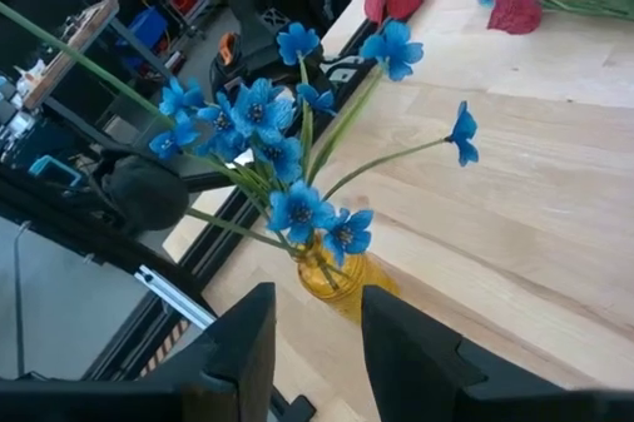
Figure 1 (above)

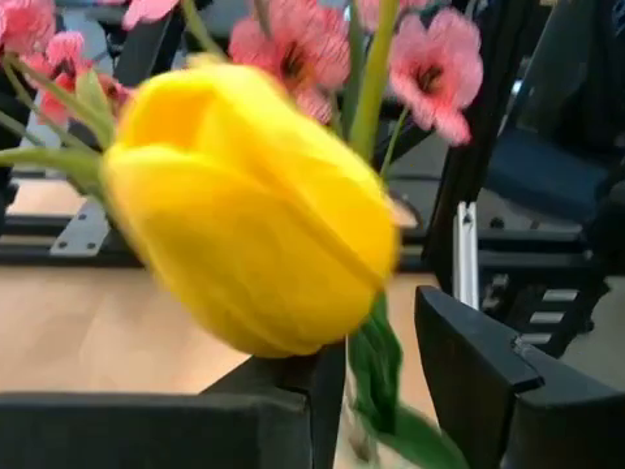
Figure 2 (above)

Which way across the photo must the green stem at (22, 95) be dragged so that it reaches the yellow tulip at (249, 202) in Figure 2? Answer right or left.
right
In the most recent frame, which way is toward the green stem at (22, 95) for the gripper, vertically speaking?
up
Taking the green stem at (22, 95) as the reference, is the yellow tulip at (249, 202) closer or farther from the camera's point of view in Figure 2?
closer
